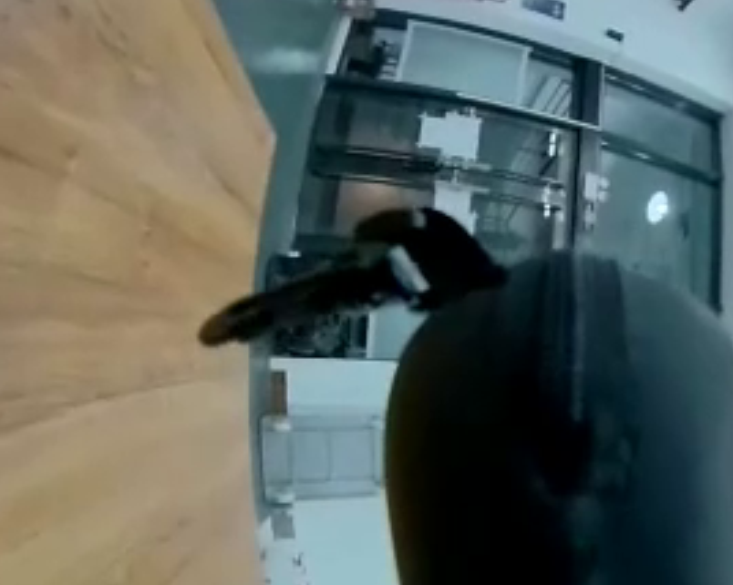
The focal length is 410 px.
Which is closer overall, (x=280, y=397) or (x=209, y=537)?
(x=209, y=537)

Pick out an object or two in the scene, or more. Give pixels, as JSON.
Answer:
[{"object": "case", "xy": [570, 518]}]

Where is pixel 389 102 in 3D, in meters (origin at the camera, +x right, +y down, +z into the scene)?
(0.113, -1.695, 3.913)

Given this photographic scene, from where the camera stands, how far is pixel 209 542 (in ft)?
1.813

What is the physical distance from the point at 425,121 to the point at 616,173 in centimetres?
190.9

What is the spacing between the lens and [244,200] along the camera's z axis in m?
0.762

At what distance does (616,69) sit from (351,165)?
2.851 metres

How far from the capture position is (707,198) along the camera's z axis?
3622mm

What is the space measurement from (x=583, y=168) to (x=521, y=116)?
0.772m

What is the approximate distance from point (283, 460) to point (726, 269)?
14.672 feet

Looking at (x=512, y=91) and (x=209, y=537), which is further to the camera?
(x=512, y=91)

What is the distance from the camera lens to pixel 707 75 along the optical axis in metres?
3.501

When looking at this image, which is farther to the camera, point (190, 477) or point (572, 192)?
point (572, 192)

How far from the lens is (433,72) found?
3.960m

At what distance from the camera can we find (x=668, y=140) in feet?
12.343

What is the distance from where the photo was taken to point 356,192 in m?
3.721

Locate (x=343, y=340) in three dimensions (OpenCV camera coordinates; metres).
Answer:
(-0.181, 0.353, 3.329)

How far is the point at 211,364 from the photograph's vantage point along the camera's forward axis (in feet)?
2.121
